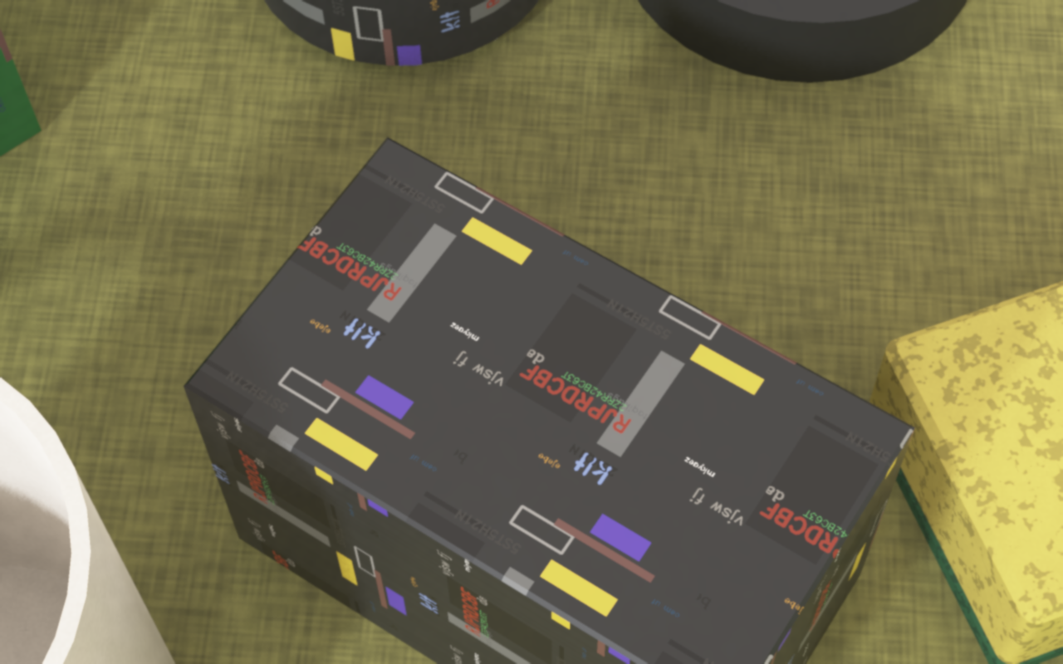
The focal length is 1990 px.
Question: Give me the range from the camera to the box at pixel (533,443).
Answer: approx. 0.36 metres

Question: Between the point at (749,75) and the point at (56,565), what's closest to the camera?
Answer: the point at (56,565)

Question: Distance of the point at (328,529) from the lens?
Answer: approx. 0.38 metres

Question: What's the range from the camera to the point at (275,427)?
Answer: approx. 0.36 metres

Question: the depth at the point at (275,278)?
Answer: approx. 0.37 metres

